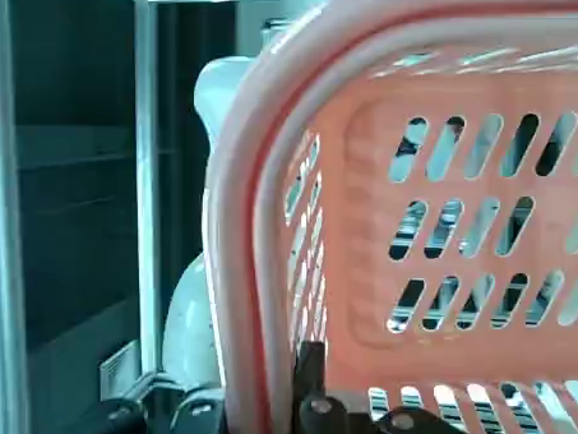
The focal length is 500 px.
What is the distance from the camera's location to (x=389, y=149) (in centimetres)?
25.5

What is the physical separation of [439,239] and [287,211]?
140 mm

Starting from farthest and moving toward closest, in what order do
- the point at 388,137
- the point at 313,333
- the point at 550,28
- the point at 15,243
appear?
the point at 15,243 → the point at 388,137 → the point at 313,333 → the point at 550,28

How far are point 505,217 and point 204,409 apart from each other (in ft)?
0.676

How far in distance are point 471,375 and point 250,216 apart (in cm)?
22.3

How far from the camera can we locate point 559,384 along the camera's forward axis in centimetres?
25.8

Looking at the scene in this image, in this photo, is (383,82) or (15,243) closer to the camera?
(383,82)

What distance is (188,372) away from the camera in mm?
729

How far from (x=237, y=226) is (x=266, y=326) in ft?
0.074

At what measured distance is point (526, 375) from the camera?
267 millimetres

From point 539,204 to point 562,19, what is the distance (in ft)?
0.650

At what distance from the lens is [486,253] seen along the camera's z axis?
0.272 metres

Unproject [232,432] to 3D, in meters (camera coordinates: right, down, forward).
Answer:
(-0.012, 0.045, 0.107)

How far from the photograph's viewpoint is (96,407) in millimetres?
111

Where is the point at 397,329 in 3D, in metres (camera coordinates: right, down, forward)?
(0.063, 0.065, 0.284)

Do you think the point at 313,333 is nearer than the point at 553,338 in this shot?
Yes

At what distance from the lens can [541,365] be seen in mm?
269

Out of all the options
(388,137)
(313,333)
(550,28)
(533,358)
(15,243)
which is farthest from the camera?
(15,243)

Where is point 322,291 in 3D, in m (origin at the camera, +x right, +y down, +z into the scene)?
(0.017, 0.037, 0.250)

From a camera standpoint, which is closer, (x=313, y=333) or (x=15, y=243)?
(x=313, y=333)

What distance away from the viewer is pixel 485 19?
0.277 ft

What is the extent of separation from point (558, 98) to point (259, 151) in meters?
0.204

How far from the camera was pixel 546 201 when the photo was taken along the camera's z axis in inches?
10.17
